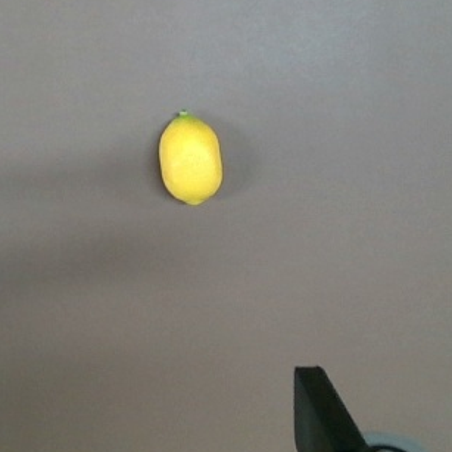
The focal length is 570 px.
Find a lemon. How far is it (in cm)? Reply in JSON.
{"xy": [189, 150], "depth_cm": 53.8}
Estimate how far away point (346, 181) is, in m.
0.592
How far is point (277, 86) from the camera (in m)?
0.579
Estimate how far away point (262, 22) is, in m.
0.570
